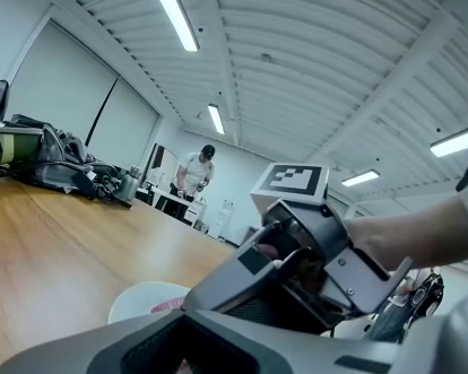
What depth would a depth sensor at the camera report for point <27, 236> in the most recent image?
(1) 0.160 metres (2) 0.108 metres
2
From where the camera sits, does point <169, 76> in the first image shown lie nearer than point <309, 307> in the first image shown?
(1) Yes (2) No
2
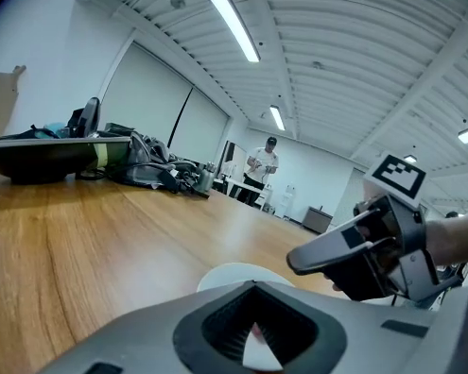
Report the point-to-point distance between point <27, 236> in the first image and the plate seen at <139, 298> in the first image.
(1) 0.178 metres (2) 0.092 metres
1
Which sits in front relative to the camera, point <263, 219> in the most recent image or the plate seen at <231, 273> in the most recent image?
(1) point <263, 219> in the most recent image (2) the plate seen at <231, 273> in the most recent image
2
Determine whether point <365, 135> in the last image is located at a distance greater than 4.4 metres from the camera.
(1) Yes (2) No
2
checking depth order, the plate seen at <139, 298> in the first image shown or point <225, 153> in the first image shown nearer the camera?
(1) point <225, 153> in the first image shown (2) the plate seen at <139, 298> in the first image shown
2
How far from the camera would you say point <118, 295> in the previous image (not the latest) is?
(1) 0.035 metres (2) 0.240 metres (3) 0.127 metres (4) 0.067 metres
3
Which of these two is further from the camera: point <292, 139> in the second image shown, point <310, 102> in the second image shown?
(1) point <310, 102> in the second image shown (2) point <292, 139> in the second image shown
2
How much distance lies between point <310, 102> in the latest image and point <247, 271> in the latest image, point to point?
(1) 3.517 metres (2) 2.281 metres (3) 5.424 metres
1
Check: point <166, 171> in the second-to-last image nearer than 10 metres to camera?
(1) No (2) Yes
2
